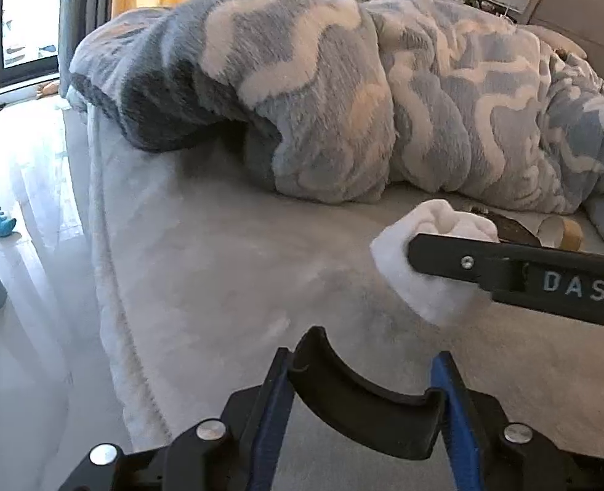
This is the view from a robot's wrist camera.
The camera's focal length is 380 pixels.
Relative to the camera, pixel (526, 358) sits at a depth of 7.7 in.
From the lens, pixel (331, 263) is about 9.3 in away.
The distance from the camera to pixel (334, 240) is 10.2 in.
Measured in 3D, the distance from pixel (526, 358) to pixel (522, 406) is 1.6 in.
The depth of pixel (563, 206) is 15.3 in.
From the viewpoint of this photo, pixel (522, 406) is 6.5 in away.
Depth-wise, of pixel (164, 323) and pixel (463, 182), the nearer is pixel (164, 323).
